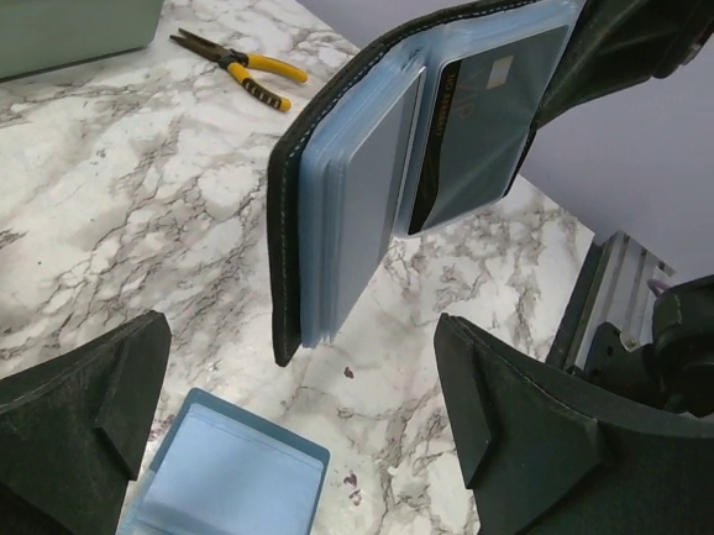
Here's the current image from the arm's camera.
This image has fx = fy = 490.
Measure the gap from the fingertips to the card holder near x=410, y=142.
A. 17 millimetres
B. 36 millimetres
C. 74 millimetres
C

